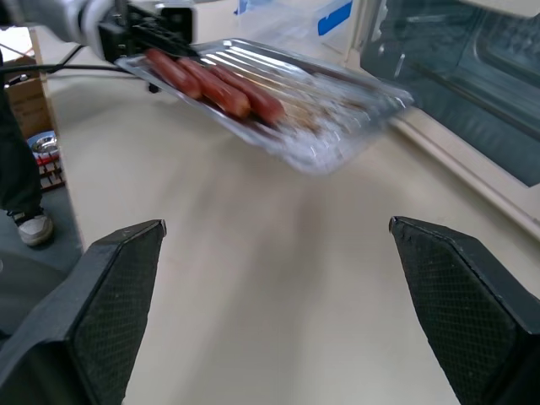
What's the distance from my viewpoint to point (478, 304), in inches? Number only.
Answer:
2.5
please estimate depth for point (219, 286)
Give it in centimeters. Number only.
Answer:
22.2
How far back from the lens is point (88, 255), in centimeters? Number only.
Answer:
7.0
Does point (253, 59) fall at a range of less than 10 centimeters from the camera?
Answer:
no
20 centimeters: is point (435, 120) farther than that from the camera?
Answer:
yes
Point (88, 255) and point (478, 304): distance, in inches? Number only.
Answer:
3.1
